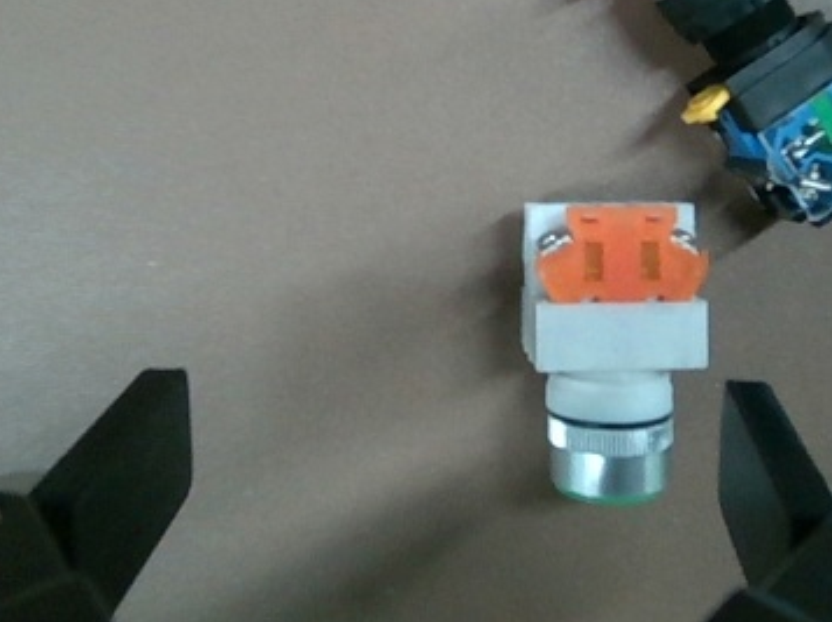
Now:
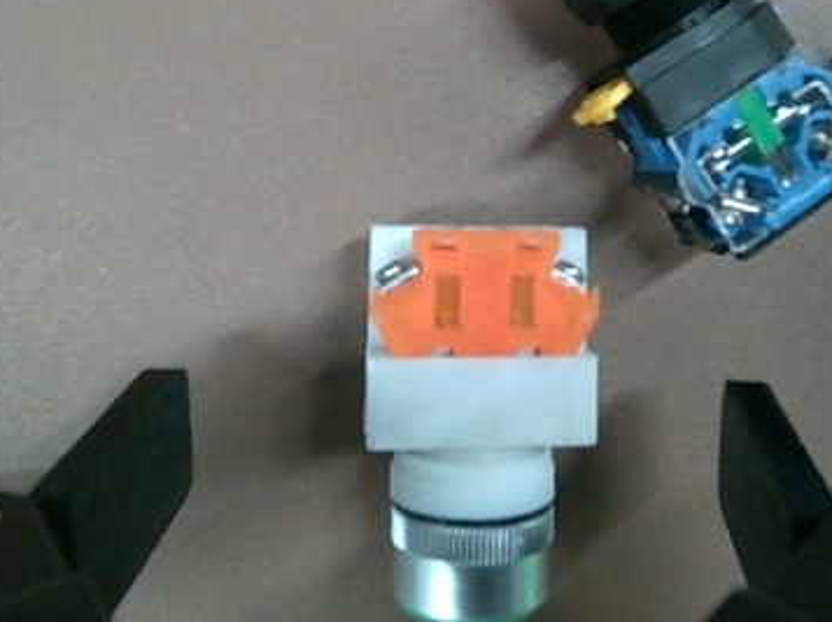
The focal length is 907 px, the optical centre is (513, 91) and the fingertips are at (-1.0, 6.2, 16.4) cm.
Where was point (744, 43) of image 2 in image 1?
[818, 57]
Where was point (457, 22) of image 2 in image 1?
[582, 39]
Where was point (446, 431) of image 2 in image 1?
[594, 357]
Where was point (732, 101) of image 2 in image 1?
[809, 103]
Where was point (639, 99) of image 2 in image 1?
[735, 103]
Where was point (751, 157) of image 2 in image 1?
[823, 146]
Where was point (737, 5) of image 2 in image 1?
[811, 27]
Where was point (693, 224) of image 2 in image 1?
[776, 199]
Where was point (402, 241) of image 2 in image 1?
[555, 215]
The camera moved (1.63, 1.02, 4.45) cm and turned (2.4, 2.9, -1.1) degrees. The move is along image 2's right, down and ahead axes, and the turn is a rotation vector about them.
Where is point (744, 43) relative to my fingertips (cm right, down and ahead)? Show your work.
Same point in image 1: (818, 57)
Lens distortion: small
Corrected for the turn = (818, 57) rotated by (-2.4, -2.9, 1.1) degrees = (768, 101)
Disparity in y = 101 - 43 = 58 px
Pixels from centre = 101 - 91 = 10 px
Depth = (focal length · move down - pixels from centre · move ahead) / disparity = (907 · 1.02 - 10 · 4.45) / 58 = (925.14 - 44.5) / 58 = 880.64 / 58 = 15.2 cm
Right of the camera = (x - centre x) · depth / focal length = (744 - 513) · 15.2 / 907 = 3.9 cm
Down from the camera = (y - centre y) · depth / focal length = (43 - 91) · 15.2 / 907 = -0.8 cm
From the fingertips = (right, down, depth) - fingertips = (3.9, -0.8, 15.2) - (-1.0, 6.2, 16.4) = (4.9, -7.0, -1.2) cm
Between the fingers? no
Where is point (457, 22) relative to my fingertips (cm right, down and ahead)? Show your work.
Same point in image 1: (582, 39)
Lens distortion: small
Corrected for the turn = (582, 39) rotated by (-2.4, -2.9, 1.1) degrees = (537, 78)
Disparity in x = 537 - 457 = 80 px
Pixels from centre = 537 - 513 = 24 px
Depth = (focal length · move right - pixels from centre · move ahead) / disparity = (907 · 1.63 - 24 · 4.45) / 80 = (1478.41 - 106.8) / 80 = 1371.61 / 80 = 17.1 cm
Right of the camera = (x - centre x) · depth / focal length = (457 - 513) · 17.1 / 907 = -1.1 cm
Down from the camera = (y - centre y) · depth / focal length = (22 - 91) · 17.1 / 907 = -1.3 cm
From the fingertips = (right, down, depth) - fingertips = (-1.1, -1.3, 17.1) - (-1.0, 6.2, 16.4) = (-0.1, -7.5, 0.7) cm
Between the fingers? no
